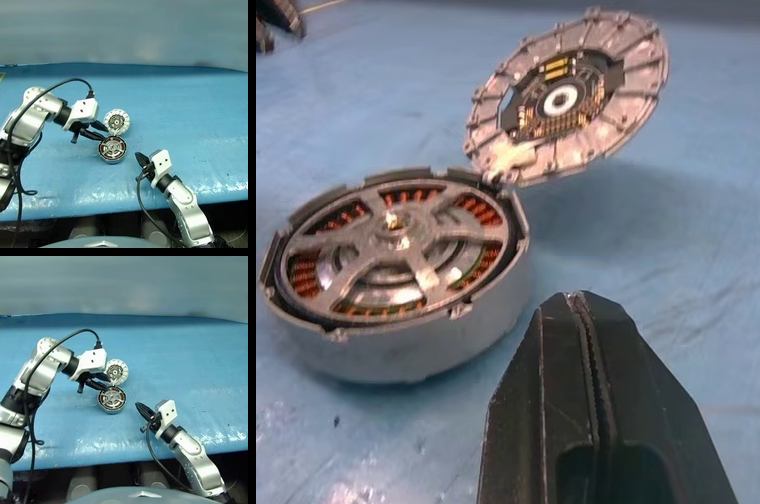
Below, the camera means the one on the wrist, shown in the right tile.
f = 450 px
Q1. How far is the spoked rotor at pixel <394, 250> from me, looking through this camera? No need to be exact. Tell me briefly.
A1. Roughly 6 in.

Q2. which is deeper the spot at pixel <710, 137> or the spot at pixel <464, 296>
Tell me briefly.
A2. the spot at pixel <710, 137>

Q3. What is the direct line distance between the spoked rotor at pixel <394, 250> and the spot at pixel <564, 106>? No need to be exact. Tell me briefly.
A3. Best guess: 4 in.

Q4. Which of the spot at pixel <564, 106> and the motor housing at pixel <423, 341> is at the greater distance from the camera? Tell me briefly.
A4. The spot at pixel <564, 106> is deeper.

